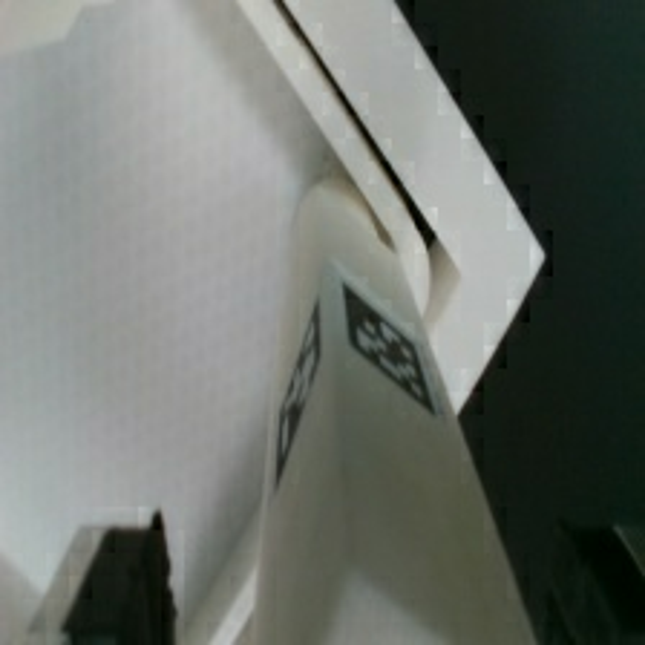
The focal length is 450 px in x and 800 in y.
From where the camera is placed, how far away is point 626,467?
0.202 metres

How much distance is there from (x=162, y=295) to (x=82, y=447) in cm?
5.2

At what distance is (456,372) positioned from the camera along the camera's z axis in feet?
0.510

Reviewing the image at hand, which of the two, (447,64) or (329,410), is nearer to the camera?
(329,410)

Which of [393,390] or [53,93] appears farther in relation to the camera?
[53,93]

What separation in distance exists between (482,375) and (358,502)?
14.6 cm

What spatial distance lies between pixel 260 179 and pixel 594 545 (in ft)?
0.407

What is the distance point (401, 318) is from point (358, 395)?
0.041 meters

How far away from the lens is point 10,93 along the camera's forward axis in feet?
0.513

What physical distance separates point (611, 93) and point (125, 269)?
0.184 m

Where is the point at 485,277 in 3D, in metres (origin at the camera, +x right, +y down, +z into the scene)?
(0.052, -0.007, 0.149)

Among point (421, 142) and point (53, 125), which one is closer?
point (421, 142)

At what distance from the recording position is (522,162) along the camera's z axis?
6.73 inches

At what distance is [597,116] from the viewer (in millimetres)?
169

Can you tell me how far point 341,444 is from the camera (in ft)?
0.202

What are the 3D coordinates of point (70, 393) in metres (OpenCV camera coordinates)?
(-0.101, 0.017, 0.180)

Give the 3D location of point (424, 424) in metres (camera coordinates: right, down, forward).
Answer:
(0.017, 0.011, 0.081)

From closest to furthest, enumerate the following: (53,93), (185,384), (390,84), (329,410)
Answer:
(329,410), (390,84), (53,93), (185,384)

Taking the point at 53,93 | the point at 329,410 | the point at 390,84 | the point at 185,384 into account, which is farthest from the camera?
the point at 185,384

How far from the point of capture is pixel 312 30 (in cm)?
13.1

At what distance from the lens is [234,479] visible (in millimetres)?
193

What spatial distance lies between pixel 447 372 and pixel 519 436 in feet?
0.200

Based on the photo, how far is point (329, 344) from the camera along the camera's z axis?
3.17 inches
